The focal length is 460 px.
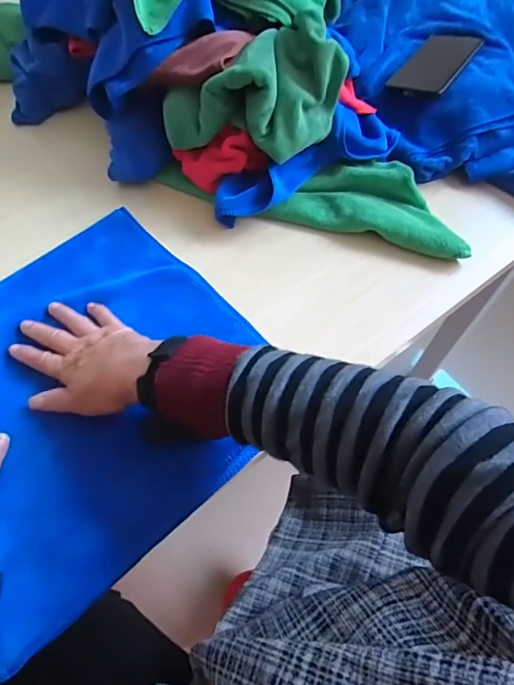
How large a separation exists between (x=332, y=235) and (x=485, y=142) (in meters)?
0.238

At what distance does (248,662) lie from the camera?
21.6 cm

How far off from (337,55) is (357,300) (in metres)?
0.264

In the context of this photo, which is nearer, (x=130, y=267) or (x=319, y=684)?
(x=319, y=684)

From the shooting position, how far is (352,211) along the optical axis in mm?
537

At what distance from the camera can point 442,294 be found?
497 millimetres

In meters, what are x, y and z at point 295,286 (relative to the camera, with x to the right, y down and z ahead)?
(0.044, -0.063, 0.526)

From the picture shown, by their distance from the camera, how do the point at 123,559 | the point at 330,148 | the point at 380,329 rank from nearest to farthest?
the point at 123,559 < the point at 380,329 < the point at 330,148

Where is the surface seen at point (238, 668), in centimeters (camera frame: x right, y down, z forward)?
(-0.9, 15.4, 21.8)

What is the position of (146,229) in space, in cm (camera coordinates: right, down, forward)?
(-13.1, -13.4, 54.8)

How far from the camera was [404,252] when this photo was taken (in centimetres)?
53.0

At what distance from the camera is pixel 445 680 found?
0.529 ft

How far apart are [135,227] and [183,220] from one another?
0.058 m

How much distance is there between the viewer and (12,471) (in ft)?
1.300

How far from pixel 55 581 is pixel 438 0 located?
0.915m

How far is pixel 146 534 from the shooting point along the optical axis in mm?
389

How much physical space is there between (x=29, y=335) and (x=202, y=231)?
0.742 ft

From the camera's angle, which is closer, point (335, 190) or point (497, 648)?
point (497, 648)

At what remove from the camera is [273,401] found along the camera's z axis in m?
0.298

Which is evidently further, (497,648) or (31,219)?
(31,219)

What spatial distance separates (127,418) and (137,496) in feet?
0.226

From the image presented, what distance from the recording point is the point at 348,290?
516mm

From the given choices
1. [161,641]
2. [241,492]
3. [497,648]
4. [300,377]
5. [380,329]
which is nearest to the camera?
[497,648]
